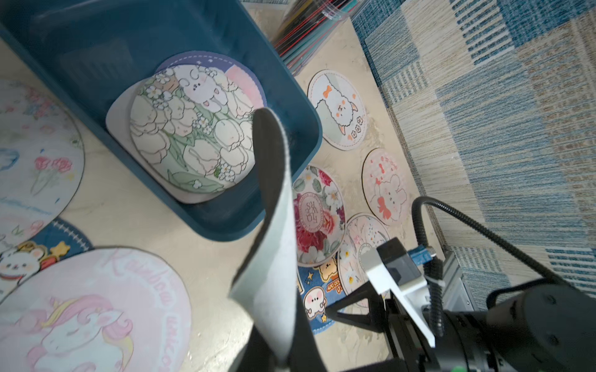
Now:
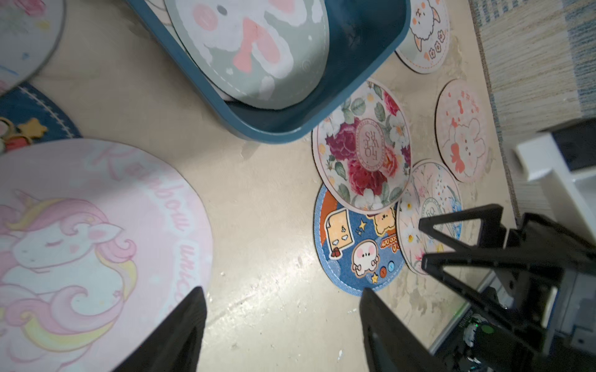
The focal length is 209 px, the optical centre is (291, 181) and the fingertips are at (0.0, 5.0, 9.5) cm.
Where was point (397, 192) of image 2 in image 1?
[336, 244]
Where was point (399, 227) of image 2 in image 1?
[341, 272]
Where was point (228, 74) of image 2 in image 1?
[197, 186]
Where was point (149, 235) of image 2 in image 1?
[142, 313]
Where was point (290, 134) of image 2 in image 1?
[245, 230]
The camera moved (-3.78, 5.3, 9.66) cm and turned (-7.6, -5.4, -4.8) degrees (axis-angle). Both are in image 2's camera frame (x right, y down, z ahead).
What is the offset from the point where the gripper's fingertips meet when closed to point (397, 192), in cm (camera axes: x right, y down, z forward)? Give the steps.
Match in image 1: (336, 244)
Lens distortion: small
Corrected for the turn = (336, 244) rotated by (7.6, 5.4, 4.8) degrees = (351, 220)
Shift in x = 351 - 397 = -46 px
Pixels from centre = 351 - 291 = 60 px
Depth = (focal length · move right - pixels from centre · move ahead) / shift = (209 · (-3.78) - 60 · 9.66) / (-46) = (-790.02 - 579.6) / (-46) = -1369.62 / (-46) = 29.8 cm
Right of the camera ≈ 15.2 cm
Down from the camera ≈ 1.4 cm
From the fingertips = (right, down, depth) - fingertips = (15.2, 1.4, 29.8) - (0.0, 5.0, 9.5) = (15.2, -3.6, 20.3) cm
Between the fingers? no
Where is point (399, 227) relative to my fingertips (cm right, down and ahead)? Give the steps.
Match in image 1: (341, 272)
Lens distortion: small
Corrected for the turn = (341, 272) rotated by (7.6, 5.4, 4.8) degrees = (353, 247)
Shift in x = 353 - 399 = -46 px
Pixels from centre = 353 - 291 = 62 px
Depth = (focal length · move right - pixels from centre · move ahead) / shift = (209 · (-3.78) - 62 · 9.66) / (-46) = (-790.02 - 598.92) / (-46) = -1388.94 / (-46) = 30.2 cm
Right of the camera ≈ 15.8 cm
Down from the camera ≈ 6.3 cm
From the fingertips = (right, down, depth) - fingertips = (15.8, 6.3, 30.2) - (0.0, 5.0, 9.5) = (15.8, 1.3, 20.7) cm
Between the fingers? no
